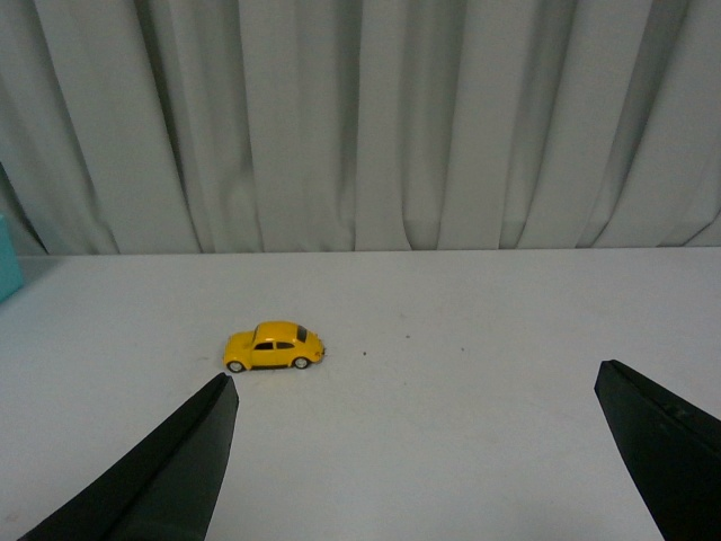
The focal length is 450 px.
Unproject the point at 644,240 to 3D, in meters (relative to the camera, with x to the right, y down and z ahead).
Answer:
(0.424, -0.053, 0.664)

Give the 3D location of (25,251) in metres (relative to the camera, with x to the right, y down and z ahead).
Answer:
(-0.515, -0.037, 0.682)

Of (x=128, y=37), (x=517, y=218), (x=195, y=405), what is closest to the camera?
(x=195, y=405)

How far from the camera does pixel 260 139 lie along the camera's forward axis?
0.574 metres

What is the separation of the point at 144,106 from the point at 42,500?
43.9cm

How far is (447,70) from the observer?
55.2cm

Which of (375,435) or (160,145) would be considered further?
(160,145)

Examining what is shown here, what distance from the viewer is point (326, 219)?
0.647 metres

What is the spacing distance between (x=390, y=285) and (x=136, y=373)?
34.1 centimetres

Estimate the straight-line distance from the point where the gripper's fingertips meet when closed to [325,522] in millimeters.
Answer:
298

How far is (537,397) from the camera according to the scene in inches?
17.83

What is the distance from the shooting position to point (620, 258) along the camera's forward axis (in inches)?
28.21

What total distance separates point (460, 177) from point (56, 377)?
1.773 ft

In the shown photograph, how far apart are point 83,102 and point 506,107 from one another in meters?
0.519

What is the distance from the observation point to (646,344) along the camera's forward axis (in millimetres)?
521

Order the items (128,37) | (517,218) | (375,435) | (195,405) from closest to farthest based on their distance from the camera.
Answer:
(195,405)
(375,435)
(128,37)
(517,218)

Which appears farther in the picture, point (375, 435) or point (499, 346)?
point (499, 346)

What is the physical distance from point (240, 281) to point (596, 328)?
484 mm

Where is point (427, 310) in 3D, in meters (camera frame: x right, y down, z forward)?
(0.087, 0.045, 0.588)

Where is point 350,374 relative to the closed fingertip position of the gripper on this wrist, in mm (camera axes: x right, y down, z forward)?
(-19, 84, 384)

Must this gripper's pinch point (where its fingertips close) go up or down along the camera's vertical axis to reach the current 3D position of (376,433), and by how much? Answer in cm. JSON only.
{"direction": "down", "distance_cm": 12.4}

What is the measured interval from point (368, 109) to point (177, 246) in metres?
0.350

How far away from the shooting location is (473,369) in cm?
48.9

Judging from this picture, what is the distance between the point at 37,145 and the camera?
58.3cm

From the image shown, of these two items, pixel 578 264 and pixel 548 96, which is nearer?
pixel 548 96

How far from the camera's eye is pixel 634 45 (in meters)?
0.513

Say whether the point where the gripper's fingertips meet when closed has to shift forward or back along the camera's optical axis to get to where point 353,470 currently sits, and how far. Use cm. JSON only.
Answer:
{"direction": "forward", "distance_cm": 28.2}
